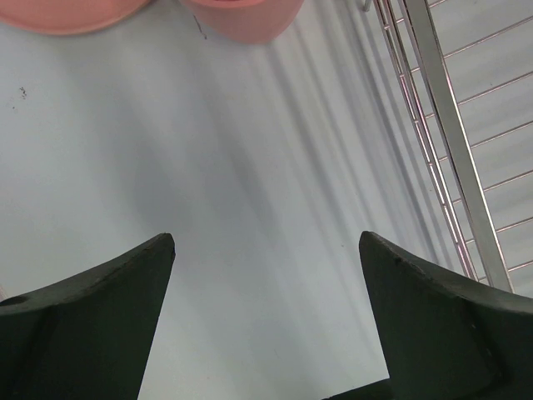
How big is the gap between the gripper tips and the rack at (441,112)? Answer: 9.1 cm away.
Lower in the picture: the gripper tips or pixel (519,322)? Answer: Pixel (519,322) is lower in the picture.
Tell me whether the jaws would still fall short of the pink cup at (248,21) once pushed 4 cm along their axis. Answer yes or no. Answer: Yes.
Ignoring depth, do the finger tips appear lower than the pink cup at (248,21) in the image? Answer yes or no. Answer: Yes.
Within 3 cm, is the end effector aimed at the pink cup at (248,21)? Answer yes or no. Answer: No.
